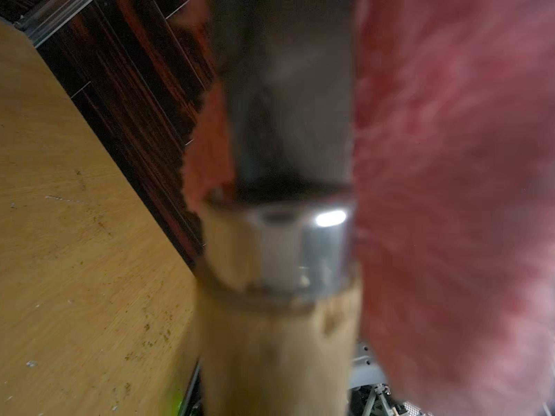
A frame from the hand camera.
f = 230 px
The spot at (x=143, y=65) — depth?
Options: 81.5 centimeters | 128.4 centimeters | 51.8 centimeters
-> 51.8 centimeters
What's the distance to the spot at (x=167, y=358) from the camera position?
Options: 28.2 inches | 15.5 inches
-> 15.5 inches
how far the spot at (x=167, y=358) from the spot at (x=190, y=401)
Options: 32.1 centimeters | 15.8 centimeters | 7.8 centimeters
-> 7.8 centimeters
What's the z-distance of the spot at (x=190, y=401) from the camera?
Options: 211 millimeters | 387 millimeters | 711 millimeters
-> 387 millimeters
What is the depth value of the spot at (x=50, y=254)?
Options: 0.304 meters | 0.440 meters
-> 0.304 meters
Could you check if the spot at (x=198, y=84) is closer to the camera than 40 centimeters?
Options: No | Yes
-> No
